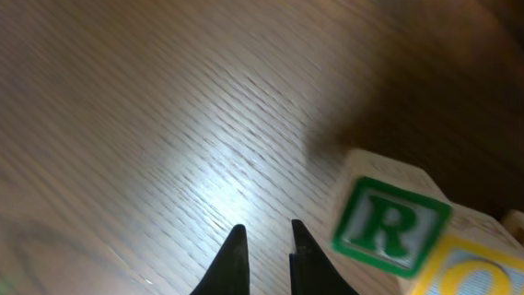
Seen from the camera, the green block near x=390, y=227 lies at a depth of 87mm.
As shown by the wrist cam, the gripper reaches the green block near x=390, y=227 in aim by moving up.
To be in line with the green block near x=390, y=227, the fingertips should slide 38mm right.
